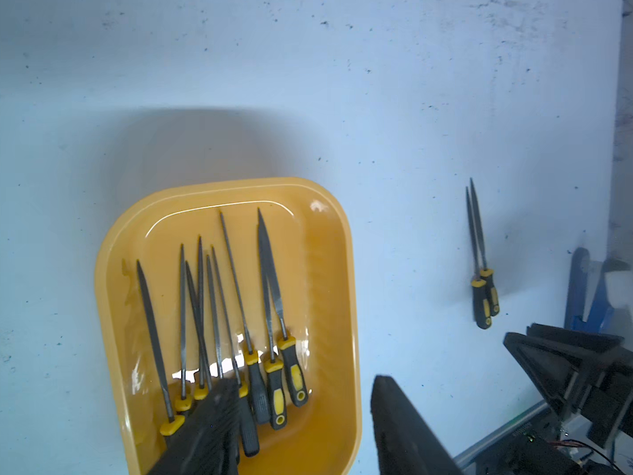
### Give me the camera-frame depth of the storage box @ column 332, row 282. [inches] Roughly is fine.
10 inches

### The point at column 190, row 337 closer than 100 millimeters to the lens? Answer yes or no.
No

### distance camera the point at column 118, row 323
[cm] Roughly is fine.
18 centimeters

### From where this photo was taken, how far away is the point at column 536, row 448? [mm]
475 millimeters

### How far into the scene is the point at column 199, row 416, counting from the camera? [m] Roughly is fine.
0.08 meters

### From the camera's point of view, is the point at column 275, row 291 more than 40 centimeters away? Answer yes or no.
No

